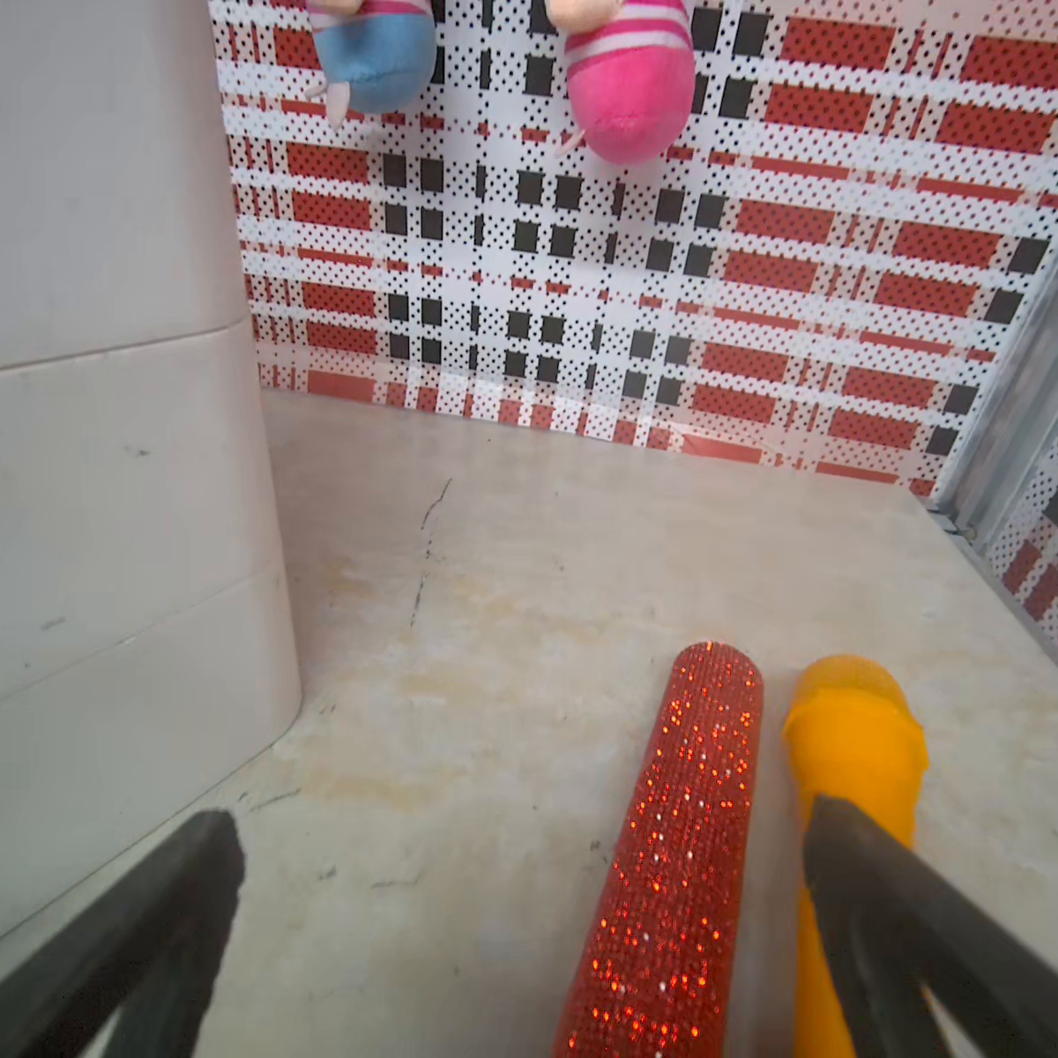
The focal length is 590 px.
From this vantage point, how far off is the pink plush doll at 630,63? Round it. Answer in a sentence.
That's 32 cm.
